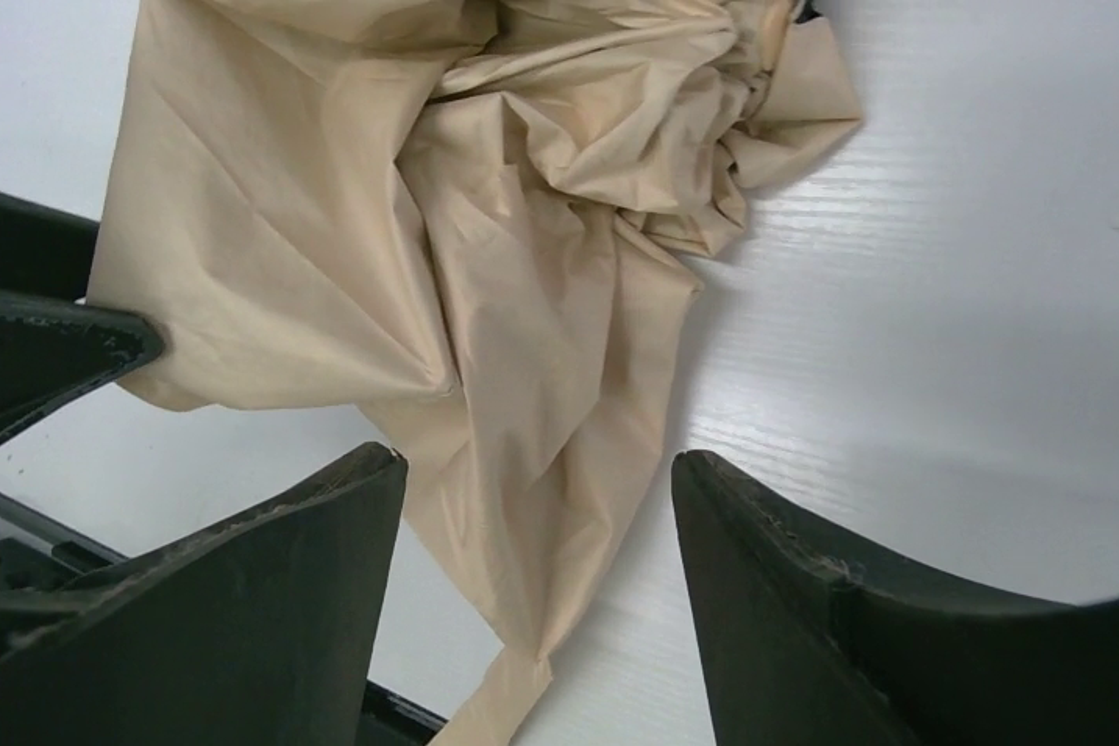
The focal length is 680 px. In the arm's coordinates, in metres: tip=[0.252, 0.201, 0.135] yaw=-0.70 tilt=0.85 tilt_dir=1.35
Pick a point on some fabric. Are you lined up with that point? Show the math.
Fabric: at (420, 175)
Spot straight below the gripper: (675, 385)
Offset right in the picture ≈ -0.059 m
Offset up in the picture ≈ 0.068 m
Picture right, in the arm's axes = (cos(yaw), sin(yaw)) = (cos(-0.70), sin(-0.70)) = (0.765, -0.644)
Picture up, in the arm's axes = (-sin(yaw), cos(yaw)) = (0.644, 0.765)
Move = offset right · picture right + offset up · picture up = -0.059 · (0.765, -0.644) + 0.068 · (0.644, 0.765) = (-0.001, 0.090) m
New position = tip + move = (0.252, 0.201) + (-0.001, 0.090) = (0.251, 0.291) m
Distance to move = √((-0.001)² + 0.090²) = 0.090 m
Lined up (within 0.02 m)? 0.090 ≥ 0.02, so no
